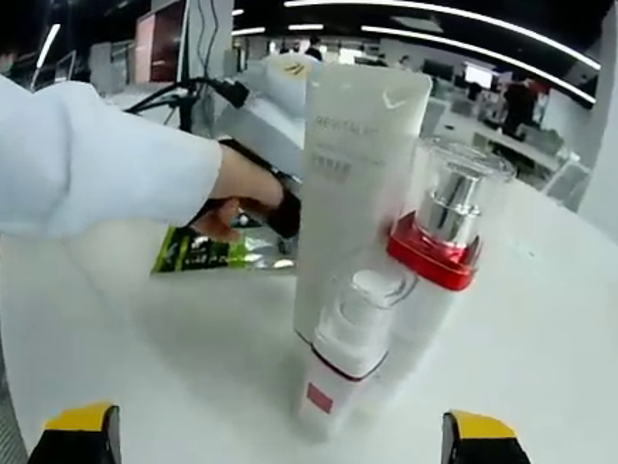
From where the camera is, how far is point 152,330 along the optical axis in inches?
8.08

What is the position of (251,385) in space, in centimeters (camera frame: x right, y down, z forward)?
(-3.8, 10.2, 17.9)

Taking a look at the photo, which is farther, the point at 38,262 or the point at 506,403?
the point at 38,262

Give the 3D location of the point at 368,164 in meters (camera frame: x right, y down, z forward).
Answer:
(0.024, -0.027, 0.116)

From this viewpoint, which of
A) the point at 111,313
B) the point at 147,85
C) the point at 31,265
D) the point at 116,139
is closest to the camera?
the point at 116,139

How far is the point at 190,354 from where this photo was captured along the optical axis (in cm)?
19.2

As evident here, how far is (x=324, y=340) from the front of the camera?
0.363ft

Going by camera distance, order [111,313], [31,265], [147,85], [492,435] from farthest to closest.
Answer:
1. [147,85]
2. [31,265]
3. [111,313]
4. [492,435]

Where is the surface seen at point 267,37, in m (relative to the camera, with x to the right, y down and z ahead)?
(-0.649, -3.630, 4.645)

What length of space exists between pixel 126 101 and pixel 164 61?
0.134 m

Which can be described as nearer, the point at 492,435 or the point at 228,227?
the point at 492,435

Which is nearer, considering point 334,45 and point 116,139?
point 116,139

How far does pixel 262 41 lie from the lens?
4688 millimetres

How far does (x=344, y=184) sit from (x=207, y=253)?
21.0cm

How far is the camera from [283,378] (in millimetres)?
187

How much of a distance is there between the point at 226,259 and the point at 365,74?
0.749 feet

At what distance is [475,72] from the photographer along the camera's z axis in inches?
152.00

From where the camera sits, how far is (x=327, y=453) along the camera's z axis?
0.467 feet

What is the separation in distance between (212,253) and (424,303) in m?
0.235

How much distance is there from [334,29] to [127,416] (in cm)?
580.1

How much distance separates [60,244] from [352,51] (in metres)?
5.524

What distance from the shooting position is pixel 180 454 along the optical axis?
0.418 feet

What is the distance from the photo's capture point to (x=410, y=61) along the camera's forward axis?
435.3cm
